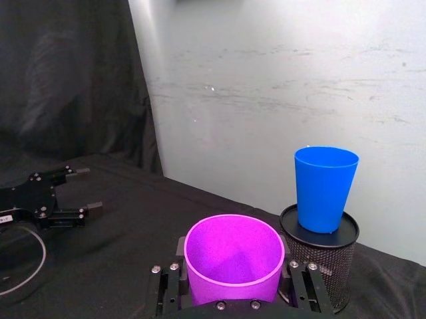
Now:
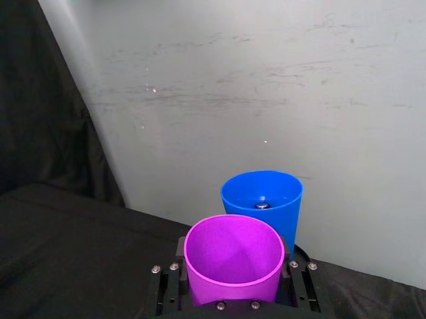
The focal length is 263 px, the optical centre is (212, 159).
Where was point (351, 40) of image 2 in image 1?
[404, 64]
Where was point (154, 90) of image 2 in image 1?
[212, 89]
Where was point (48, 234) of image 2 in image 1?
[116, 191]
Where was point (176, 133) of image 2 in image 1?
[225, 130]
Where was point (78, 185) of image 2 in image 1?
[131, 163]
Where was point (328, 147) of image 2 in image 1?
[367, 158]
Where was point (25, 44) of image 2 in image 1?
[113, 37]
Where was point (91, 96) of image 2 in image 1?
[153, 88]
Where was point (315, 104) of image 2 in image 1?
[360, 116]
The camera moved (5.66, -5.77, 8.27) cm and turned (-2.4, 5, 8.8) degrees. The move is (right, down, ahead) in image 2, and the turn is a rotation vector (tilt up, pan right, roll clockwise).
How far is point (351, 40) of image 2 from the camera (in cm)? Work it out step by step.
Match in image 1: (404, 64)
Lens distortion: small
Corrected for the turn = (404, 64) rotated by (2.4, -5, -8.8) degrees = (357, 31)
Shift in y = 31 - 40 = -9 px, too small to triangulate
Depth by eye: about 47.5 cm
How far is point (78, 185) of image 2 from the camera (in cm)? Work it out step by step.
Match in image 1: (131, 163)
Lens distortion: small
Corrected for the turn = (131, 163) rotated by (2.4, -5, -8.8) degrees = (106, 166)
Shift in x = 106 - 78 = 28 px
Pixels from centre = 106 - 212 = -106 px
Depth = (focal length * move right - pixels from centre * move ahead) / shift = (263 * 5.66 - (-106) * 8.27) / 28 = (1488.58 - (-876.62)) / 28 = 2365.2 / 28 = 84.5 cm
